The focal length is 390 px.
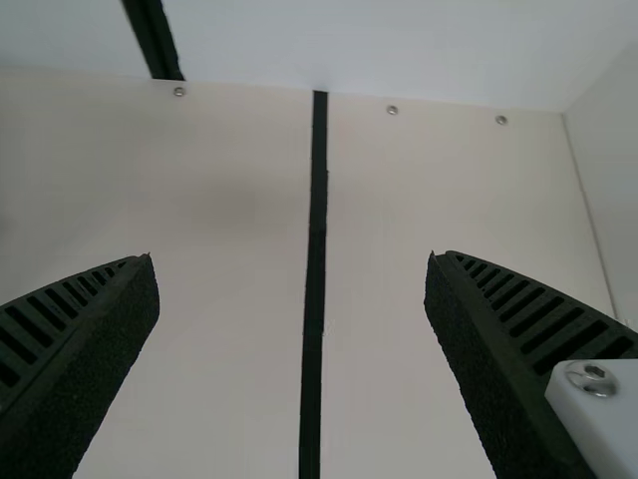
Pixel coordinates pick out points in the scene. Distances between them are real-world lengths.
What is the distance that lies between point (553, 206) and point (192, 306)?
16.09 inches

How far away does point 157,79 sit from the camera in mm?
469

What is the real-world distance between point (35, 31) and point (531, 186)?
0.576m

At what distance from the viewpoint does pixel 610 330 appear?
0.241 feet

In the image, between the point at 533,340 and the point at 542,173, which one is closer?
the point at 533,340

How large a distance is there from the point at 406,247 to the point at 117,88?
0.382 metres

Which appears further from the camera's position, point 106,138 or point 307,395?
point 106,138

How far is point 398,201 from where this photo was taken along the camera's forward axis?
430mm

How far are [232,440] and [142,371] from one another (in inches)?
3.89

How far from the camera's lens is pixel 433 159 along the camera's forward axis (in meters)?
0.457

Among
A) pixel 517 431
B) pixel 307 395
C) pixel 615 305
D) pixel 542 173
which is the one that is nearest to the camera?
pixel 517 431

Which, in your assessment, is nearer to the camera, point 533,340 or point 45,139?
point 533,340

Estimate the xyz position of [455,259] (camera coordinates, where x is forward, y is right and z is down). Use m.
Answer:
(0.106, 0.037, 0.006)

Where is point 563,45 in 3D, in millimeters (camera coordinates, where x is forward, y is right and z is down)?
(415, 262, -207)

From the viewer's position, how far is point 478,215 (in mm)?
433

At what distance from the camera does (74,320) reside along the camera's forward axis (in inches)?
3.23

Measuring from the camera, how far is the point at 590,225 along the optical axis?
0.441 meters

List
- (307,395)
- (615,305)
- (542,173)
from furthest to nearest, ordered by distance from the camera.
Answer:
1. (542,173)
2. (615,305)
3. (307,395)

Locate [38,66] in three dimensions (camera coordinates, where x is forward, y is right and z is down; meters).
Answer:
(0.457, -0.332, -0.204)

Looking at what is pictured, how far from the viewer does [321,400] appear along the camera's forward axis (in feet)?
1.128

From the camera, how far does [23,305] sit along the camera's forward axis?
83 millimetres

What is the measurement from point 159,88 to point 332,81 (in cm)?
20.7

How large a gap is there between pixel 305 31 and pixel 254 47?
6.0cm
